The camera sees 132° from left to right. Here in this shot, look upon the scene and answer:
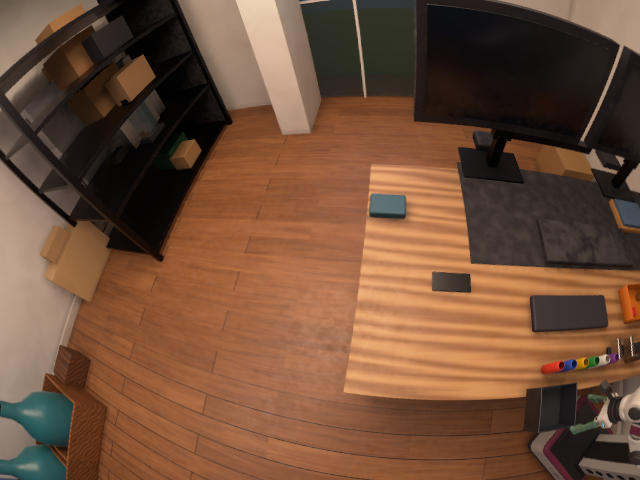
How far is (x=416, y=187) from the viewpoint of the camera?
3.302 feet

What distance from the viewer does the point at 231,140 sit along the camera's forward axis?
2637 millimetres

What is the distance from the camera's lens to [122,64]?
5.383 feet

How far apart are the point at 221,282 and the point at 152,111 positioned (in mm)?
1678

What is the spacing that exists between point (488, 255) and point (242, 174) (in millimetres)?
2049

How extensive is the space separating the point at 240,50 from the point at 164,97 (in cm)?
97.7

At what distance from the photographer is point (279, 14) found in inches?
58.45

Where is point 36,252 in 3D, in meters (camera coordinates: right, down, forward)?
(-2.473, 0.109, 1.518)

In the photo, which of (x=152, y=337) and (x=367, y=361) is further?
(x=152, y=337)

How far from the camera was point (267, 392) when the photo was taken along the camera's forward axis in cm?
138.6

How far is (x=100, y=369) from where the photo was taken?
1580mm

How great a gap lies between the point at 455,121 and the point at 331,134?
166.9cm

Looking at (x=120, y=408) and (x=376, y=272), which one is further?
(x=120, y=408)

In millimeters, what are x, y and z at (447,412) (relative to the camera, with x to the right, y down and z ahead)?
(670, 906, 1159)

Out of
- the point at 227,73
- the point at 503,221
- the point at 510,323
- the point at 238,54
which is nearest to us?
the point at 510,323

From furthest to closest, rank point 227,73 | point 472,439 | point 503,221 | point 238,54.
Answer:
point 227,73, point 238,54, point 472,439, point 503,221

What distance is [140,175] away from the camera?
172.1 centimetres

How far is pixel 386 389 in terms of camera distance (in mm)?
678

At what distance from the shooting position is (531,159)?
1.877 m

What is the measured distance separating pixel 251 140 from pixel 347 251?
1.573 meters

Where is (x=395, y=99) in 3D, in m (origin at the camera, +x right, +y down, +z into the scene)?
(0.777, -1.446, 2.541)

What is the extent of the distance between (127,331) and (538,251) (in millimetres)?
2554

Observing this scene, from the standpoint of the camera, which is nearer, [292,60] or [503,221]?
[503,221]
